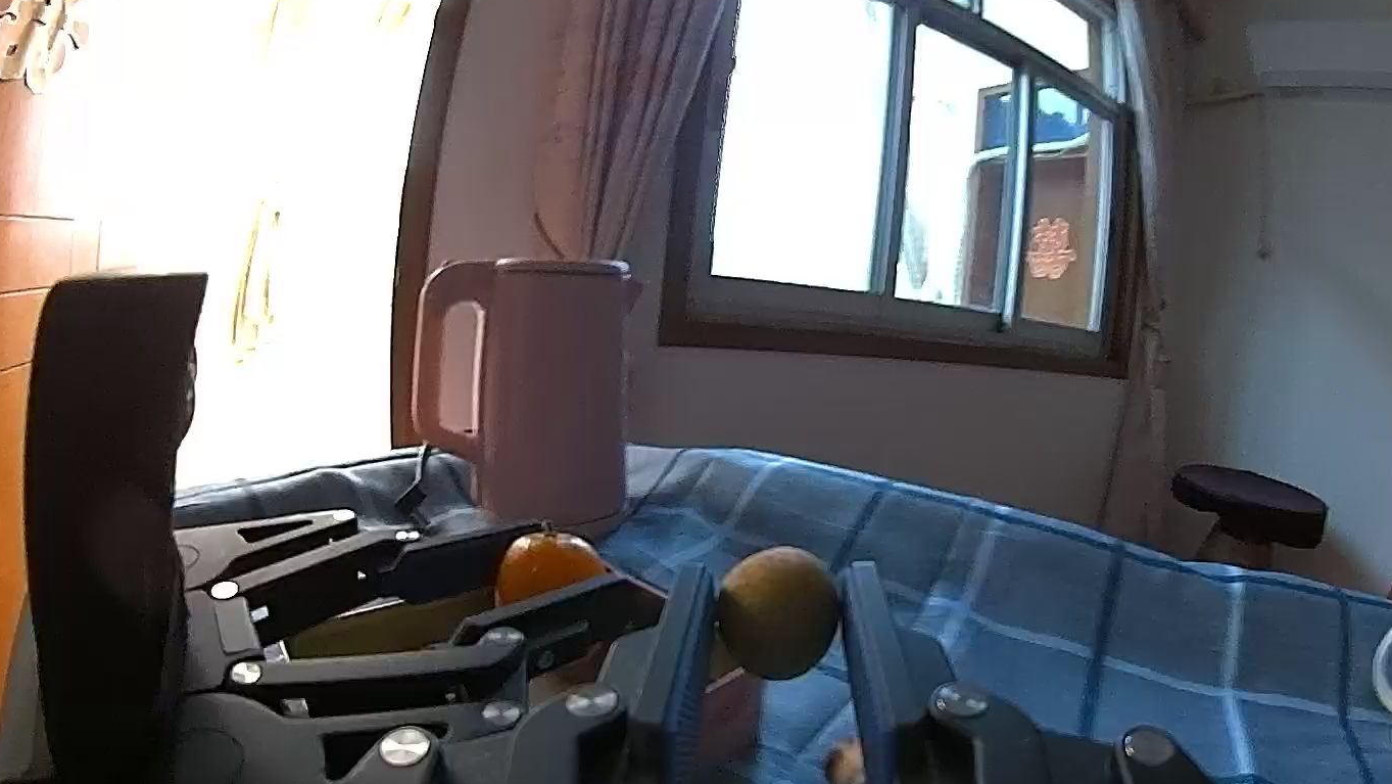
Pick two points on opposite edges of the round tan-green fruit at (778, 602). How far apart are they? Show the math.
Physical size ≈ 2.6 cm
Endpoints: (778, 547), (778, 679)
Size in the image = 679 − 547 = 132 px
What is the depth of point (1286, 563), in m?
1.606
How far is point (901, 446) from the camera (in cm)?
167.6
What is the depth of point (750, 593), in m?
0.114
